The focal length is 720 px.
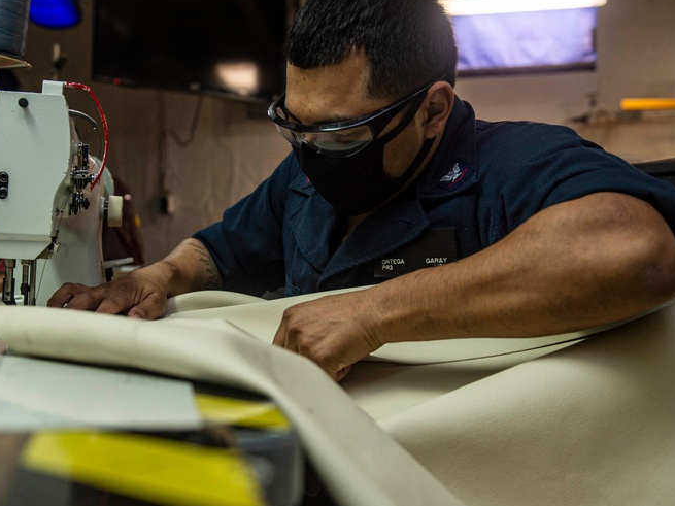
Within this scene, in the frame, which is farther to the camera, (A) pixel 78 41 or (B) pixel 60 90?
(A) pixel 78 41

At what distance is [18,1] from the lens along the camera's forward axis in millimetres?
1266

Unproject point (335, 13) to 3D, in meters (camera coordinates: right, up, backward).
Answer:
(0.00, 0.41, -1.24)

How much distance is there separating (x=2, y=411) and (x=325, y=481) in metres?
0.24

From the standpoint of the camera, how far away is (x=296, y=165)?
66.4 inches

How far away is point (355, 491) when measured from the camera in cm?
47

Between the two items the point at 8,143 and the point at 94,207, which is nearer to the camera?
the point at 8,143

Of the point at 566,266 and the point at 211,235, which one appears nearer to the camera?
the point at 566,266

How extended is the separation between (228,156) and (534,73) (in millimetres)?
2175

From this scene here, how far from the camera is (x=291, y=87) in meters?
1.27

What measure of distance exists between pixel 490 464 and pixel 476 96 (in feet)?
15.1

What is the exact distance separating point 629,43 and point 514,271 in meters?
4.63

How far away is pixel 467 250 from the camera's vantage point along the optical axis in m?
1.25

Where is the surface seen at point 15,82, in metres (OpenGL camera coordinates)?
(-1.20, 0.64, -2.63)

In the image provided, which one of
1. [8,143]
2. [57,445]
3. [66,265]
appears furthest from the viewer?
[66,265]

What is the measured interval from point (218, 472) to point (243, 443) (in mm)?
45

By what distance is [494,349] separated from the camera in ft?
2.89

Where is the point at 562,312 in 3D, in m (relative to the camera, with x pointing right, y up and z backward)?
(0.25, -0.07, -0.81)

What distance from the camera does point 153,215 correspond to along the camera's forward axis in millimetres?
5224

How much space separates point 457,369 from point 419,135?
0.53 metres

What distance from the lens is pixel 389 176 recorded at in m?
1.25

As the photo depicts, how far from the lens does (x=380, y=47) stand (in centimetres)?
120

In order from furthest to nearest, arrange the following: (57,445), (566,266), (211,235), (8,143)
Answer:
(211,235), (8,143), (566,266), (57,445)
